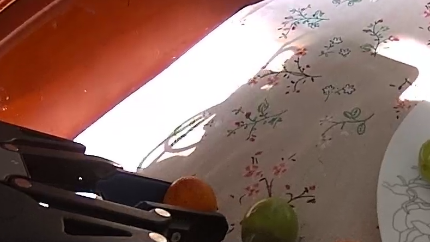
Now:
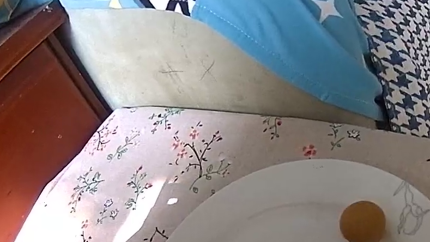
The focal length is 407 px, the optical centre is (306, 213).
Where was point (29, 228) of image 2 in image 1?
[213, 42]
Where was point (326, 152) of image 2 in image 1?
out of view
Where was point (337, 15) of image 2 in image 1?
out of view
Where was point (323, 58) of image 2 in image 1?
out of view
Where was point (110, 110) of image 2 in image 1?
out of view
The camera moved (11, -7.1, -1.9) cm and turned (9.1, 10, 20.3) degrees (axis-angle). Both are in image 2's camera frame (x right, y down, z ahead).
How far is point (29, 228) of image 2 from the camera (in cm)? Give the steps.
Same point in image 1: (213, 42)
Lens distortion: too large to triangulate
Depth ≈ 36.4 cm
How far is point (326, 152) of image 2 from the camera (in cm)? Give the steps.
Same point in image 1: out of view, so can't triangulate
Depth ≈ 28.9 cm
